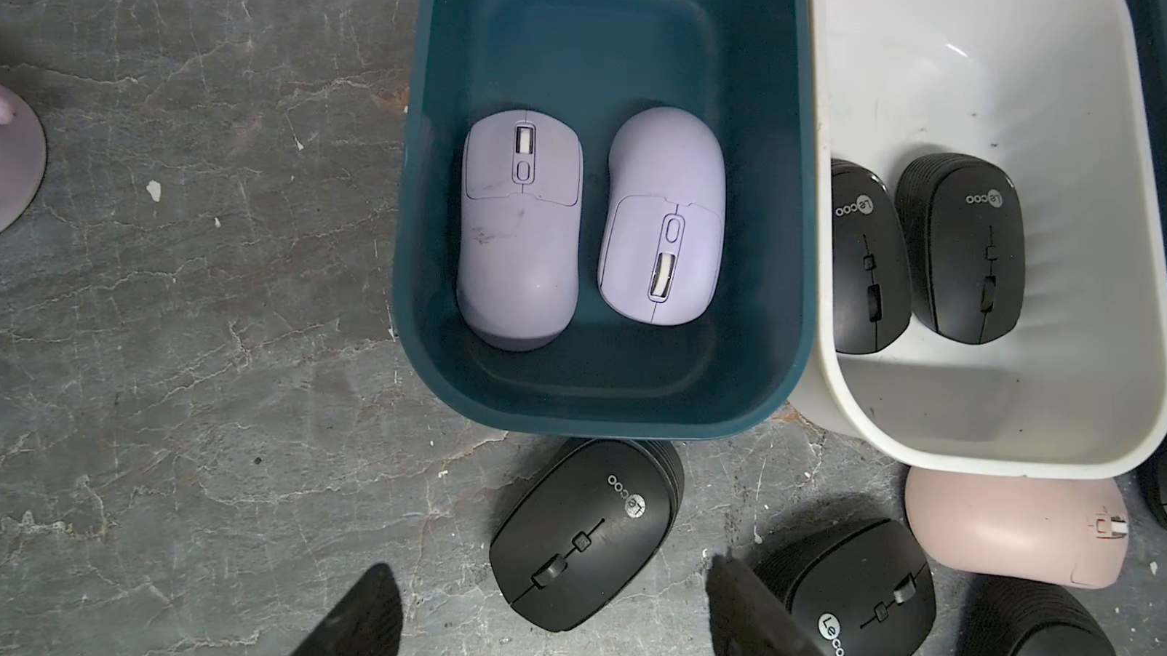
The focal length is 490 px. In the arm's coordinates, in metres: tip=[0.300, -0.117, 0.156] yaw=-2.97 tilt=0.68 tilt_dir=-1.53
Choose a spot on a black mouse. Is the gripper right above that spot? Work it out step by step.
Black mouse: at (583, 531)
Where the gripper would land: (527, 507)
Offset right in the image ≈ 0.024 m
Offset up in the image ≈ -0.008 m
Image right, in the arm's axes = (cos(yaw), sin(yaw)) = (cos(-2.97), sin(-2.97)) = (-0.985, -0.171)
Image up, in the arm's axes = (-sin(yaw), cos(yaw)) = (0.171, -0.985)
Move = offset right × image right + offset up × image up = 0.024 × (-0.985, -0.171) + (-0.008) × (0.171, -0.985) = (-0.025, 0.004) m
Goal = tip + move = (0.300, -0.117) + (-0.025, 0.004) = (0.275, -0.113) m
Distance to move = √((-0.025)² + 0.004²) = 0.025 m
Lined up (within 0.02 m)? 0.025 ≥ 0.02, so no
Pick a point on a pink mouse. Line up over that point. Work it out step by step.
Pink mouse: at (1025, 528)
Where the gripper would land: (527, 507)
Offset right in the image ≈ 0.228 m
Offset up in the image ≈ -0.011 m
Image right, in the arm's axes = (cos(yaw), sin(yaw)) = (cos(-2.97), sin(-2.97)) = (-0.985, -0.171)
Image up, in the arm's axes = (-sin(yaw), cos(yaw)) = (0.171, -0.985)
Move = offset right × image right + offset up × image up = 0.228 × (-0.985, -0.171) + (-0.011) × (0.171, -0.985) = (-0.226, -0.028) m
Goal = tip + move = (0.300, -0.117) + (-0.226, -0.028) = (0.074, -0.145) m
Distance to move = √((-0.226)² + (-0.028)²) = 0.228 m
Already lined up (within 0.02 m)? 0.228 ≥ 0.02, so no
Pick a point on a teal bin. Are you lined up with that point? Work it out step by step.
Teal bin: at (588, 16)
Where the gripper would land: (527, 507)
Offset right in the image ≈ 0.032 m
Offset up in the image ≈ 0.244 m
Image right, in the arm's axes = (cos(yaw), sin(yaw)) = (cos(-2.97), sin(-2.97)) = (-0.985, -0.171)
Image up, in the arm's axes = (-sin(yaw), cos(yaw)) = (0.171, -0.985)
Move = offset right × image right + offset up × image up = 0.032 × (-0.985, -0.171) + 0.244 × (0.171, -0.985) = (0.010, -0.246) m
Goal = tip + move = (0.300, -0.117) + (0.010, -0.246) = (0.310, -0.363) m
Distance to move = √(0.010² + (-0.246)²) = 0.246 m
Lined up (within 0.02 m)? 0.246 ≥ 0.02, so no
